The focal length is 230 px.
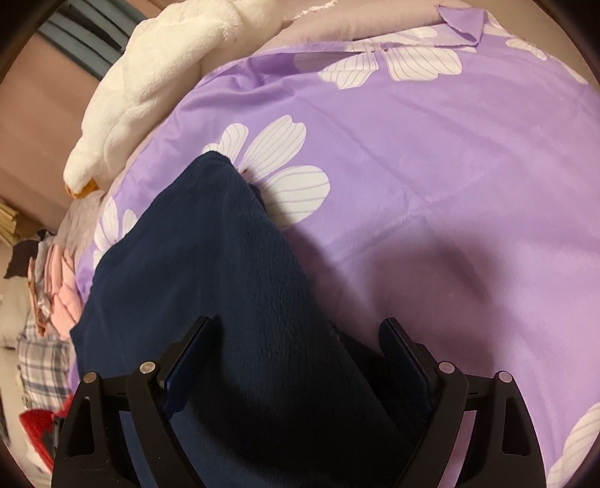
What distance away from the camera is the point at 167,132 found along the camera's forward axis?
0.832 feet

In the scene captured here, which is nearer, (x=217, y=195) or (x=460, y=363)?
(x=460, y=363)

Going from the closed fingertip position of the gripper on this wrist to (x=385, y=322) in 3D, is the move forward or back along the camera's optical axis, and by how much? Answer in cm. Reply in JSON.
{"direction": "back", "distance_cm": 2.9}

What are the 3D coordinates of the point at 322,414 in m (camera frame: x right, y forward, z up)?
(0.009, 0.074, -0.060)

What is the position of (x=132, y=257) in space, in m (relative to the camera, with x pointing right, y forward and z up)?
(-0.148, 0.165, 0.000)

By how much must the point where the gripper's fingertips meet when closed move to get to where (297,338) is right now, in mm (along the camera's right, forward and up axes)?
(-2, -38, 3)

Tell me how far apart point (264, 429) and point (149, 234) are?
172mm

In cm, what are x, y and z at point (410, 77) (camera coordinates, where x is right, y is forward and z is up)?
(11.0, 15.7, 17.8)

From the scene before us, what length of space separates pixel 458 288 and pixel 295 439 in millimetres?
103

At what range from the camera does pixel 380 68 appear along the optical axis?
0.18 meters

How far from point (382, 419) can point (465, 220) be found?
109 millimetres

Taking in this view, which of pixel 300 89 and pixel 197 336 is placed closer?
pixel 197 336

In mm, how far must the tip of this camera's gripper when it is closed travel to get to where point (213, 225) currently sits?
81

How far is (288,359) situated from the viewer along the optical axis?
0.288 feet

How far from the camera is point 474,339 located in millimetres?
83

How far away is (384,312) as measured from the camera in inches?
4.40

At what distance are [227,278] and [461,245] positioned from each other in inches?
5.05

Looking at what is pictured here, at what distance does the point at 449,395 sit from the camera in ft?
0.18

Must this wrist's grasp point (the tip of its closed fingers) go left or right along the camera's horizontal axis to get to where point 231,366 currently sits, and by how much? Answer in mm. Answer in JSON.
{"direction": "left", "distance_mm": 33}

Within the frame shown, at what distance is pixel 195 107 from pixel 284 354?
30.9cm

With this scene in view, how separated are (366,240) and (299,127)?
0.467 feet

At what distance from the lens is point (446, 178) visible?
11.7cm

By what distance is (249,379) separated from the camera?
90 mm

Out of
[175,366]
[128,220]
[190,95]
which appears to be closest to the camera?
[175,366]

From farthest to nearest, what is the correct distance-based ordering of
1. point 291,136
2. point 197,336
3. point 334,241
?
1. point 291,136
2. point 334,241
3. point 197,336

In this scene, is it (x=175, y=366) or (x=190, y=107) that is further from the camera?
(x=190, y=107)

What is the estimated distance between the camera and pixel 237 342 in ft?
0.33
